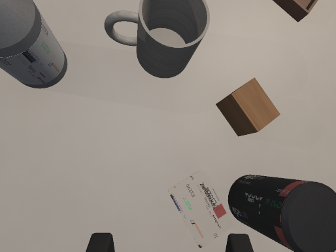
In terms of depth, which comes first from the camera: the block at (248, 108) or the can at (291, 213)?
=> the can
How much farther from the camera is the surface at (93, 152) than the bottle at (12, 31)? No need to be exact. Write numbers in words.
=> ten centimetres
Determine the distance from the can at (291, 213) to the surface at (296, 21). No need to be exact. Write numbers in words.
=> thirty-one centimetres
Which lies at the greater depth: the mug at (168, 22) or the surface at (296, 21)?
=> the surface at (296, 21)
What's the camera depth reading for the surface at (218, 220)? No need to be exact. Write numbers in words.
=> thirty-one centimetres
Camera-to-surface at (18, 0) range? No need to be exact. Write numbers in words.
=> nineteen centimetres
